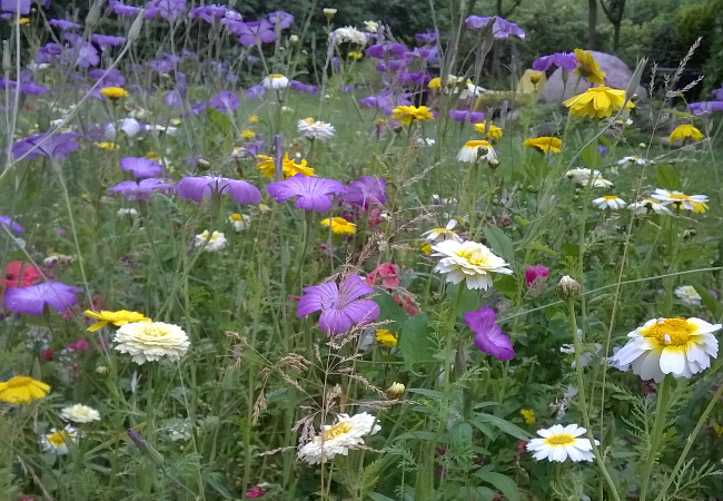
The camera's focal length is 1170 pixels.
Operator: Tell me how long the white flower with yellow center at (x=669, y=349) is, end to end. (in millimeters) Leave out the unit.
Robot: 56
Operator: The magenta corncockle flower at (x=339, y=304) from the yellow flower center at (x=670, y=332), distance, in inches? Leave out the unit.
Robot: 7.5
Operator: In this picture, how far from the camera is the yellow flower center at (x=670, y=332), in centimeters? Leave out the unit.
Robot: 61.1
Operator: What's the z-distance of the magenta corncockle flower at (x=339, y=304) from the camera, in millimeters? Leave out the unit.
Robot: 685
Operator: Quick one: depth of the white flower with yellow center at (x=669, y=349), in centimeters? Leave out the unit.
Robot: 60.1
